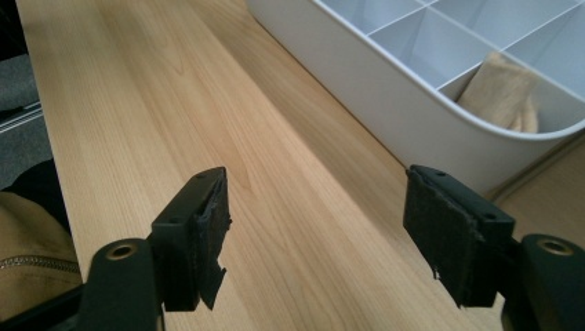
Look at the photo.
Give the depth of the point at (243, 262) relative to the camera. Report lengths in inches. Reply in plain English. From the lens, the point at (243, 262) is about 7.4 in away.
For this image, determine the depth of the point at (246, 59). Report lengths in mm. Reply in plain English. The distance from the camera to the point at (246, 59) is 283 mm.
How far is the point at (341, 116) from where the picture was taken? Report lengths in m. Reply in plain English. In camera coordinates, the point at (341, 116) has a depth of 0.241 m.
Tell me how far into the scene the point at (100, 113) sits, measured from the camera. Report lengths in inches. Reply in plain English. The camera sees the point at (100, 113) at a depth of 10.4 in.
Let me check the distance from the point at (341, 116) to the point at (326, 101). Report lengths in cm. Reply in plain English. Measured in 3D, the distance from the point at (341, 116) to the point at (326, 101) is 2.0 cm.
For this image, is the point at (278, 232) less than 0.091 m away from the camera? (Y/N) N
